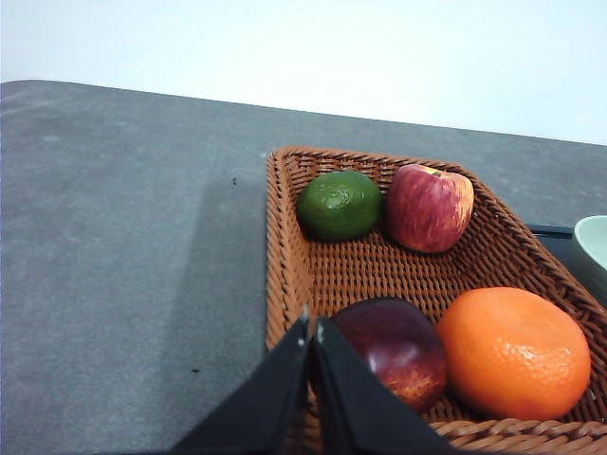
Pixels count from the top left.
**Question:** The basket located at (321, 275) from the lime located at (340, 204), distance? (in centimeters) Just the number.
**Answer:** 6

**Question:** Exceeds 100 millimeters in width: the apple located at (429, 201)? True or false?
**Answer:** false

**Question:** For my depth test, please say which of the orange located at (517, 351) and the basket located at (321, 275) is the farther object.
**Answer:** basket

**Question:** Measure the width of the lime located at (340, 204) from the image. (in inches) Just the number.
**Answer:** 3

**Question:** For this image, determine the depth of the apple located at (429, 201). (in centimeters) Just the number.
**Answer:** 34

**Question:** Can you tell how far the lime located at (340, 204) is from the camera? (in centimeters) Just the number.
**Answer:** 34

